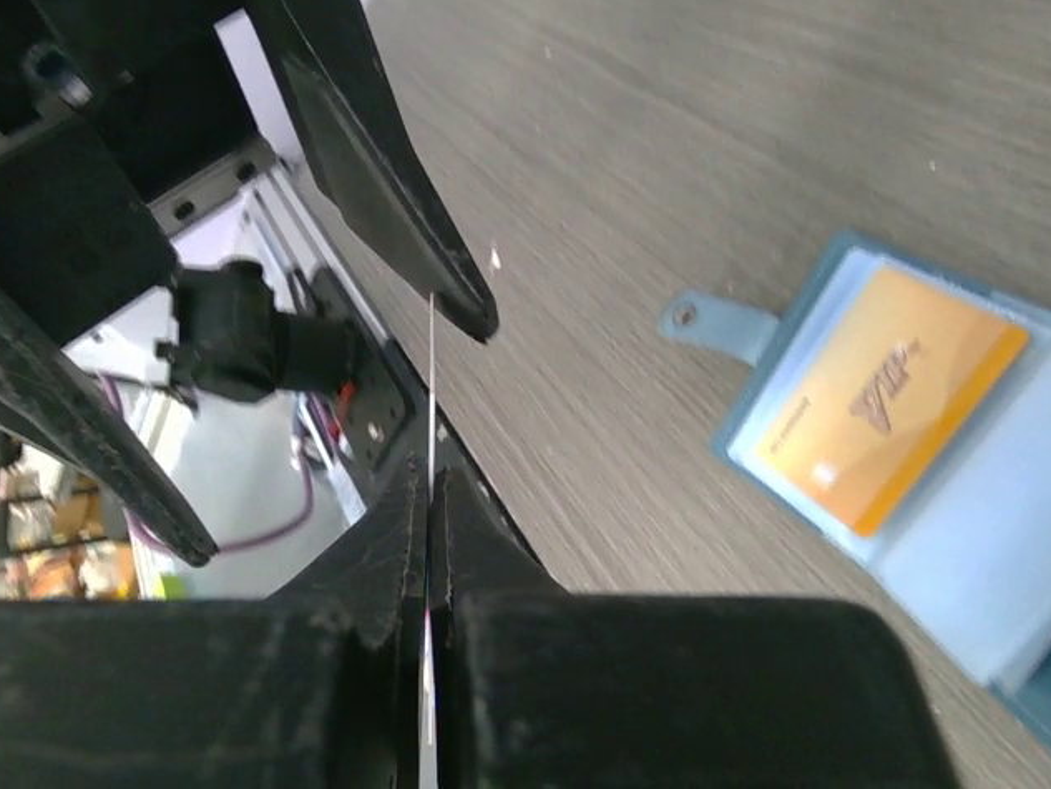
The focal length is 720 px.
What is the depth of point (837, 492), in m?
0.264
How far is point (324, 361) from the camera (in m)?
0.541
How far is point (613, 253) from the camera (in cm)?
37.6
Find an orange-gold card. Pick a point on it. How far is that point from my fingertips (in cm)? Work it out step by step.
Where the fingertips would meet: pixel (432, 474), depth: about 14.9 cm
Orange-gold card: pixel (920, 352), depth: about 24.6 cm
Ahead = object depth - fingertip depth = 24.6 - 14.9 = 9.7 cm
Right of the fingertips: about 16.7 cm
Down from the fingertips: about -3.1 cm
Total distance = sqrt(ahead^2 + right^2 + down^2) = sqrt(9.7^2 + 16.7^2 + (-3.1)^2) = 19.6 cm
